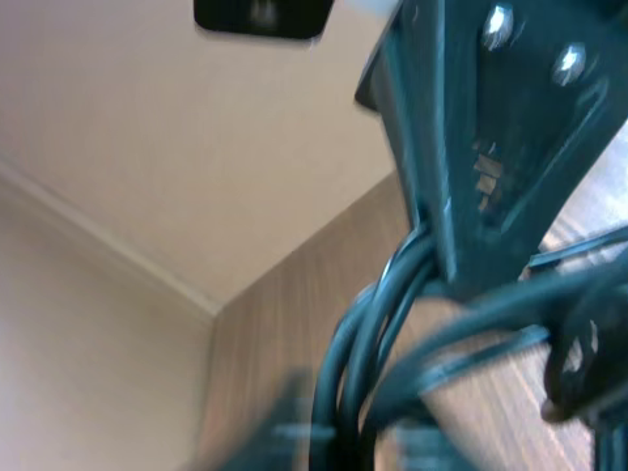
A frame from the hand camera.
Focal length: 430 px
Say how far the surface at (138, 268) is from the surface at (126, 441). approximately 35.7 cm
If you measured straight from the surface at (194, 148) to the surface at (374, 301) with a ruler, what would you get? approximately 74.6 cm
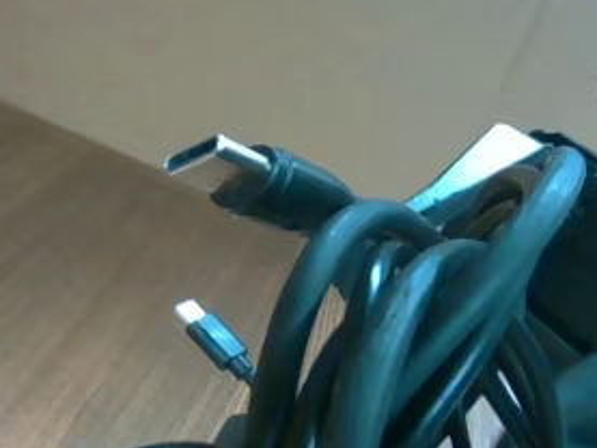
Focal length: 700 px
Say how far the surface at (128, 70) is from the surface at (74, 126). approximately 11.9 cm
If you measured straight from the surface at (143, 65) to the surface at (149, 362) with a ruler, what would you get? approximately 40.5 cm
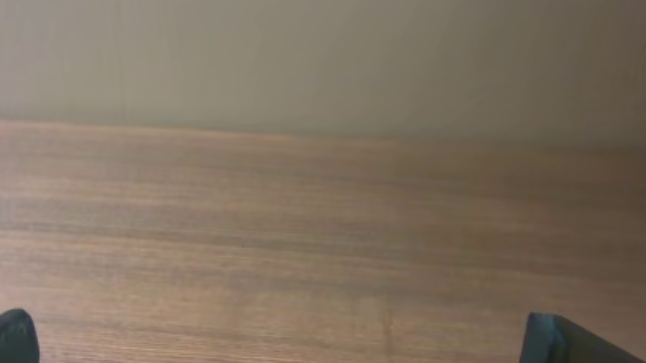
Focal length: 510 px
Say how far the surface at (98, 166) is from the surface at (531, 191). approximately 45.7 cm
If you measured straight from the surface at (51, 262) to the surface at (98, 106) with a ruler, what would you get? approximately 29.2 cm
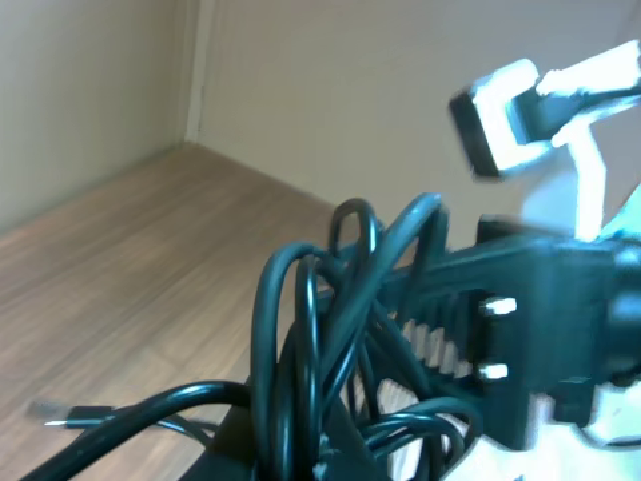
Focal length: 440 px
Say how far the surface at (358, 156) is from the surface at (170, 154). approximately 38.7 cm
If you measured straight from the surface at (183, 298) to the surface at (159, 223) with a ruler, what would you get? approximately 17.1 cm
